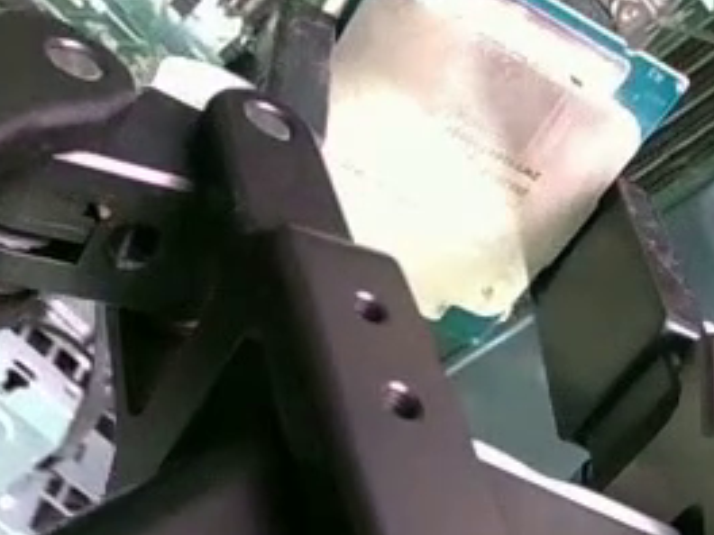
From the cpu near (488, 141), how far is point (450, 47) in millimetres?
about 15 mm

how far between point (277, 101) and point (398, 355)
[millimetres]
about 45 mm

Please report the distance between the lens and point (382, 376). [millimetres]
about 85 mm

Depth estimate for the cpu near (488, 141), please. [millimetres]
about 146 mm

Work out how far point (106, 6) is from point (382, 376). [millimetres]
about 278 mm

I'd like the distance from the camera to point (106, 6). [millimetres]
about 335 mm

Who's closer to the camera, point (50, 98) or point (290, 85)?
point (50, 98)

